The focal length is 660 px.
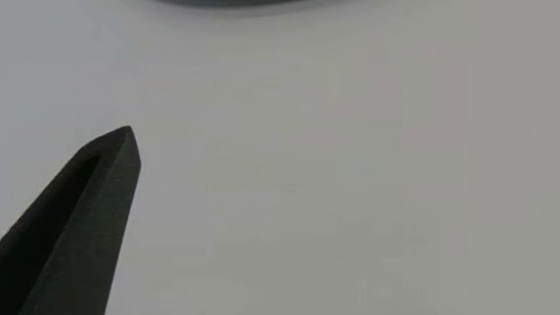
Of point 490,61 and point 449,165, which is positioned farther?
point 490,61

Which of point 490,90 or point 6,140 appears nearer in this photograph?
point 490,90

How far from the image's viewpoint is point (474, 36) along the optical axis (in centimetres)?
32.1

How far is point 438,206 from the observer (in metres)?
0.24

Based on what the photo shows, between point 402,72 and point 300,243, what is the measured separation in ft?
0.36

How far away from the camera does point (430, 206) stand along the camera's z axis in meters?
0.24

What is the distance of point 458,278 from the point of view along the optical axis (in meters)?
0.22

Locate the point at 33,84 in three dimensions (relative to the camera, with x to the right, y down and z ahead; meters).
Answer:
(-0.127, -0.038, 0.357)

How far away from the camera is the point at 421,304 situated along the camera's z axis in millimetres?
212

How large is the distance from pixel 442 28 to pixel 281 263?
16.3 centimetres

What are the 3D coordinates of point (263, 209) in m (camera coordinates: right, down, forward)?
(-0.006, 0.020, 0.259)

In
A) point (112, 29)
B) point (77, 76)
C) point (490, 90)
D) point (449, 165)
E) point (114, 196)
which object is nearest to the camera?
point (114, 196)

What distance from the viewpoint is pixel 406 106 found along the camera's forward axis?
0.29m

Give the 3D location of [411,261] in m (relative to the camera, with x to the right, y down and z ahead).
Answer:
(0.046, 0.036, 0.226)

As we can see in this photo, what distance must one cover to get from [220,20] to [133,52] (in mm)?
50

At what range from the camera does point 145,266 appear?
24.8cm

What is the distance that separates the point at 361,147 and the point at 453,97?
1.98 inches

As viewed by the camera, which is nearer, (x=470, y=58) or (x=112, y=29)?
(x=470, y=58)

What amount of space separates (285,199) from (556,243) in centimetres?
10.3

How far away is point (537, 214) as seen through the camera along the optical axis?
0.758ft

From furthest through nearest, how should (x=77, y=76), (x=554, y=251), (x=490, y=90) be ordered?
(x=77, y=76), (x=490, y=90), (x=554, y=251)

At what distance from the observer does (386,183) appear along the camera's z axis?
25.7 cm

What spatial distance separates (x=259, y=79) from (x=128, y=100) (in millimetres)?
65
